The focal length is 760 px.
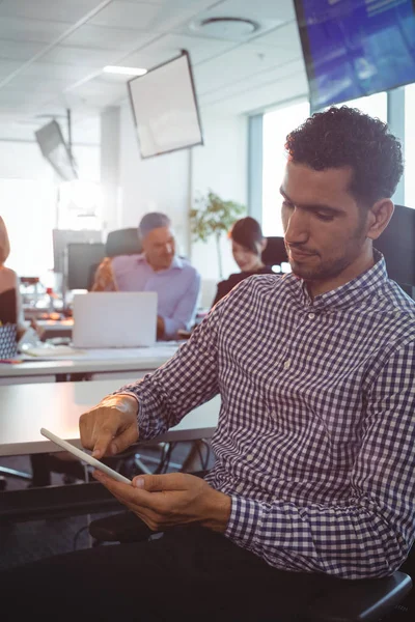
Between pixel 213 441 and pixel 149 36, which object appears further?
pixel 149 36

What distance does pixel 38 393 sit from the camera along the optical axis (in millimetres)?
2135

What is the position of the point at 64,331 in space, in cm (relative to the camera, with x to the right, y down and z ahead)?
(-80, 11, 424)

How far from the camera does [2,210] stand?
6.79 ft

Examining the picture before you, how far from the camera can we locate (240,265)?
4.03 m

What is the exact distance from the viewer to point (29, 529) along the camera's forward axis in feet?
11.0

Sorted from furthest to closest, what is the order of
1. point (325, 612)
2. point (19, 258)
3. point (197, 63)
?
point (197, 63)
point (19, 258)
point (325, 612)

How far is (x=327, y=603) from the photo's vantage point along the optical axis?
3.33ft

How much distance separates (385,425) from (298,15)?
298cm

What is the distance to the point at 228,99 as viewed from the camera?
9.23 meters

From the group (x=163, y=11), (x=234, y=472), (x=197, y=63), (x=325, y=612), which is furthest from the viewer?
(x=197, y=63)

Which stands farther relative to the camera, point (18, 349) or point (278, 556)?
point (18, 349)

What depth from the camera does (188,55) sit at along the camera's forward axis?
6578 mm

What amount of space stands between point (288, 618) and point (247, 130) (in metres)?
9.54

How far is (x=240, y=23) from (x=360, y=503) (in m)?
5.75

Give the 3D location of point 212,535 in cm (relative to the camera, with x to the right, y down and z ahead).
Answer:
(1, 42, 141)

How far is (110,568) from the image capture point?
51.3 inches

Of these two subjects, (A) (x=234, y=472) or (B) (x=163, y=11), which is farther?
(B) (x=163, y=11)

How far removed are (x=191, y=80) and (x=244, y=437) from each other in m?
5.54

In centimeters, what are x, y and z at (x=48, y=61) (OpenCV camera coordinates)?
(-163, -256, 778)

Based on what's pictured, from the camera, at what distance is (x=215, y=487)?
148 centimetres

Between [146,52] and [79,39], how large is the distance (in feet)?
2.34

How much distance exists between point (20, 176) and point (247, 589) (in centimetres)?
145
